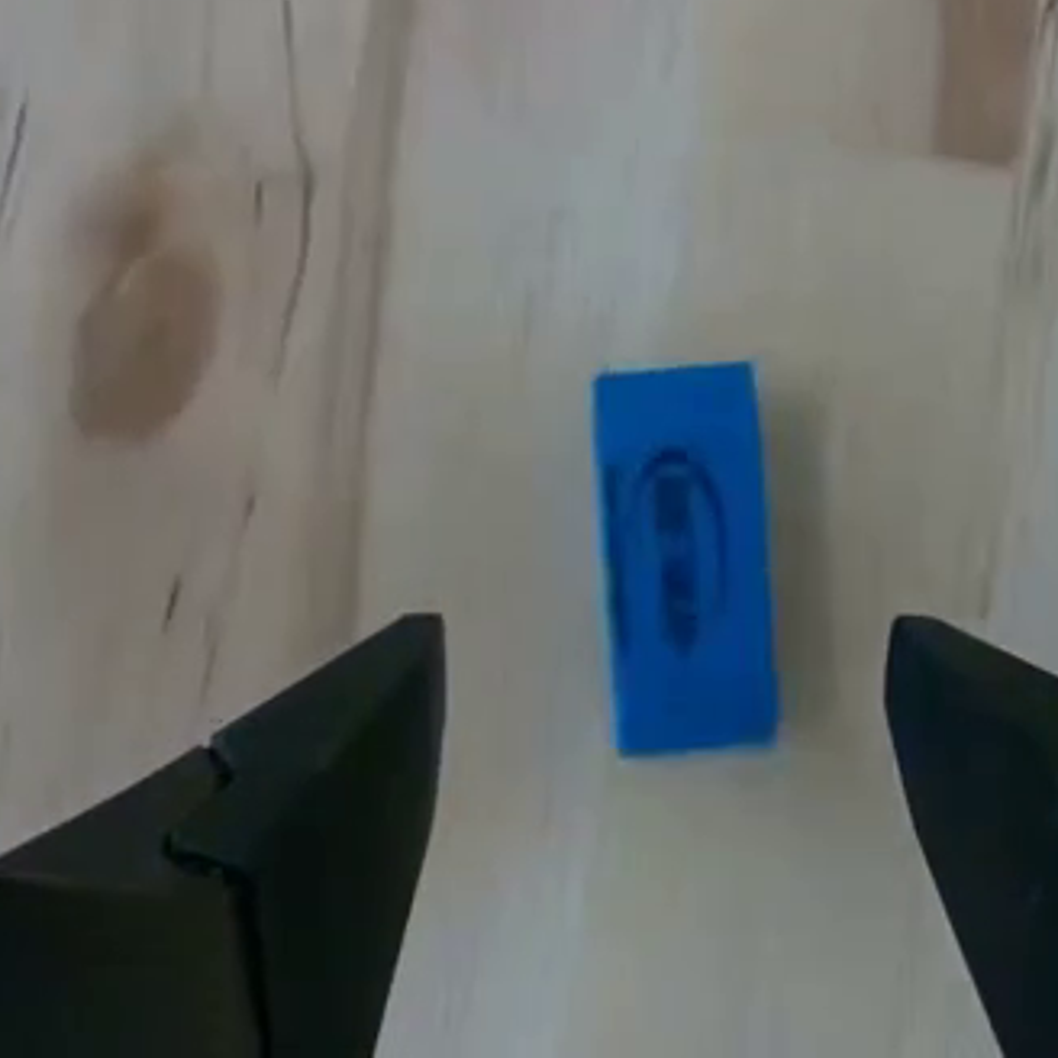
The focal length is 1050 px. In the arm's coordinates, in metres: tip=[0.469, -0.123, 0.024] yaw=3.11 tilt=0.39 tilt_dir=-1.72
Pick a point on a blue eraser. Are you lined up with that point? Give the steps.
Blue eraser: pixel (682, 440)
Spot straight below the gripper: (661, 643)
Gap right in the picture ≈ 0.003 m
Gap up in the picture ≈ 0.026 m
Picture right, in the arm's axes = (cos(yaw), sin(yaw)) = (cos(3.11), sin(3.11)) = (-1.000, 0.032)
Picture up, in the arm's axes = (-sin(yaw), cos(yaw)) = (-0.032, -1.000)
Move = gap right × picture right + gap up × picture up = 0.003 × (-1.000, 0.032) + 0.026 × (-0.032, -1.000) = (-0.004, -0.026) m
Goal = tip + move = (0.469, -0.123) + (-0.004, -0.026) = (0.465, -0.149) m
Length of the move = √((-0.004)² + (-0.026)²) = 0.026 m
Lined up (within 0.02 m)? 0.026 ≥ 0.02, so no
